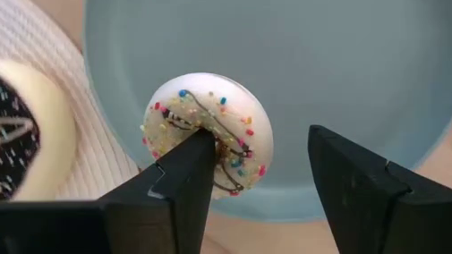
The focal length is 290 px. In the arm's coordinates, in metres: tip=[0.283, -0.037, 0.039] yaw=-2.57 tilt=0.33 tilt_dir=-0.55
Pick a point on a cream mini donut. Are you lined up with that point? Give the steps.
Cream mini donut: pixel (215, 124)
Where the gripper would land: (267, 142)
Gap right in the picture ≈ -0.017 m
Gap up in the picture ≈ 0.009 m
Picture right, in the arm's axes = (cos(yaw), sin(yaw)) = (cos(-2.57), sin(-2.57)) = (-0.841, -0.541)
Picture up, in the arm's axes = (-sin(yaw), cos(yaw)) = (0.541, -0.841)
Move = gap right × picture right + gap up × picture up = -0.017 × (-0.841, -0.541) + 0.009 × (0.541, -0.841) = (0.019, 0.002) m
New position = tip + move = (0.283, -0.037) + (0.019, 0.002) = (0.302, -0.035) m
Length of the move = √(0.019² + 0.002²) = 0.019 m
Lined up (within 0.02 m)? 0.019 < 0.02, so yes
